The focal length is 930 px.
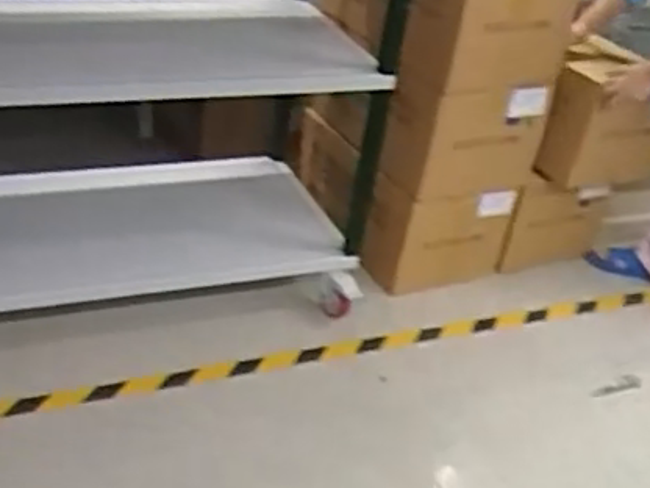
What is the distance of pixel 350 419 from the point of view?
181.3 centimetres

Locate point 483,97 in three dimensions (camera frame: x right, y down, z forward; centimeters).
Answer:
(34.0, -31.3, 201.5)

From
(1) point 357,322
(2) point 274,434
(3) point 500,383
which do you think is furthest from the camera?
(1) point 357,322

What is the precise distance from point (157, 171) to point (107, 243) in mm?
365

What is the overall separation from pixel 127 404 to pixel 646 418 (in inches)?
41.61

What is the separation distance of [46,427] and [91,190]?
672mm

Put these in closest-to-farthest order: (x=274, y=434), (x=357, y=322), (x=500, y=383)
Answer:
(x=274, y=434) < (x=500, y=383) < (x=357, y=322)

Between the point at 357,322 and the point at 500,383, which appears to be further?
the point at 357,322

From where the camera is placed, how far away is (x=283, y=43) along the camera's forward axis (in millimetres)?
1949

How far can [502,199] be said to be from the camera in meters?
2.18

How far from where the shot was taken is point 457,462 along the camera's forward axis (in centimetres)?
173.9

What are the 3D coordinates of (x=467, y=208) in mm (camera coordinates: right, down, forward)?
(324, -79, 2122)

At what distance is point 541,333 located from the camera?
2122 millimetres

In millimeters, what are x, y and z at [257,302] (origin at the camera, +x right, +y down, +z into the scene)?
(-153, 132, 2076)

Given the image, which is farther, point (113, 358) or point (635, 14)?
point (635, 14)

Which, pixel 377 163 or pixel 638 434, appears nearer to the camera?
pixel 638 434

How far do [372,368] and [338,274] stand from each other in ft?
0.75

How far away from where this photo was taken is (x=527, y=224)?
2.26 metres

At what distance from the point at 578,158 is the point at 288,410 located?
2.987ft

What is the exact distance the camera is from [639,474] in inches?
70.37

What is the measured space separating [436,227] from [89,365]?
32.19 inches

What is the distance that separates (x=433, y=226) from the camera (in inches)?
82.19

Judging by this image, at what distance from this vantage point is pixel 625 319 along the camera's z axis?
7.249 feet
